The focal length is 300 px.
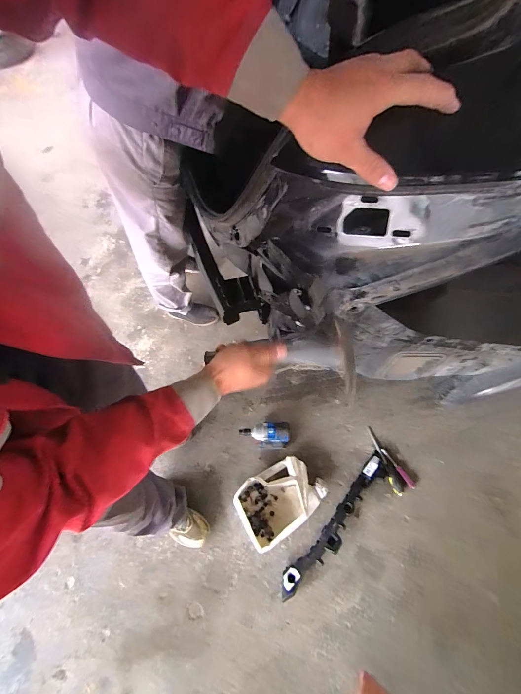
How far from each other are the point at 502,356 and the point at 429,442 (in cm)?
67.7

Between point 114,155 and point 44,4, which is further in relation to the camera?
point 114,155

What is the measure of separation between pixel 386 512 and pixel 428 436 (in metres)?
0.342

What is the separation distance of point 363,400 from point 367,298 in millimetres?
897

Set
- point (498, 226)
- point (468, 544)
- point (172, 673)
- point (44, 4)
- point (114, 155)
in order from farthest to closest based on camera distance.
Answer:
1. point (468, 544)
2. point (172, 673)
3. point (114, 155)
4. point (498, 226)
5. point (44, 4)

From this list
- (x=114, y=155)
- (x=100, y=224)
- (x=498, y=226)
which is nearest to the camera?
(x=498, y=226)

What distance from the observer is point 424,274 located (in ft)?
1.300

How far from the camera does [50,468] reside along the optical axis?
31.0 cm

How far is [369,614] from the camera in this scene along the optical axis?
952 millimetres

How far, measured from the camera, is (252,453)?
116.4 cm

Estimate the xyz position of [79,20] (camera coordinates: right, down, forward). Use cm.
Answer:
(-15.1, -27.3, 24.9)

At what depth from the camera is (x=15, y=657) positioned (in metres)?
0.944

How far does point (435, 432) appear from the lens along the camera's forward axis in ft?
3.871

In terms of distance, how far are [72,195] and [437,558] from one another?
2.416 metres

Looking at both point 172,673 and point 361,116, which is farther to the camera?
point 172,673

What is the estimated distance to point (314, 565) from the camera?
1011mm

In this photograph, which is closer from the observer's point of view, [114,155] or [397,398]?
[114,155]

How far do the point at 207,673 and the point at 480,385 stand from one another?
118.5 centimetres

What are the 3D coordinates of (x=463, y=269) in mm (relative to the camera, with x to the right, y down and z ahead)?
(257, -98, 376)

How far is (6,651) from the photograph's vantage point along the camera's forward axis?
94.8cm

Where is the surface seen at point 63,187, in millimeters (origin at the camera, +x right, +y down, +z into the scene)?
(-1136, -925, 1718)

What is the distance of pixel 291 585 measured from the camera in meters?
0.956

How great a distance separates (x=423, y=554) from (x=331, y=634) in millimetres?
395
